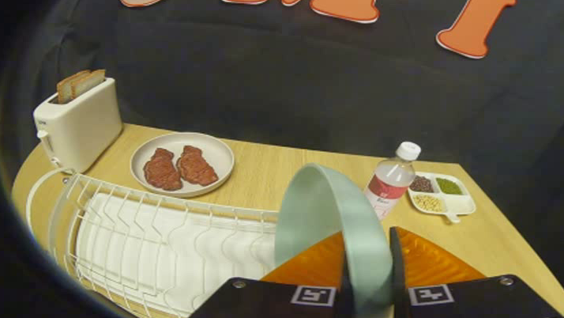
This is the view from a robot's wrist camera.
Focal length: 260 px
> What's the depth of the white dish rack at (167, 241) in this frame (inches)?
12.6
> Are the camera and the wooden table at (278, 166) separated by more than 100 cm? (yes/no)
No
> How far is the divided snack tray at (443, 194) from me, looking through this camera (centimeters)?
47.7
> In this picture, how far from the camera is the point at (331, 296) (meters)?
0.070
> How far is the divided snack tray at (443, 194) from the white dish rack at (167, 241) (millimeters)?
535
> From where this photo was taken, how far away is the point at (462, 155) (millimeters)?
622
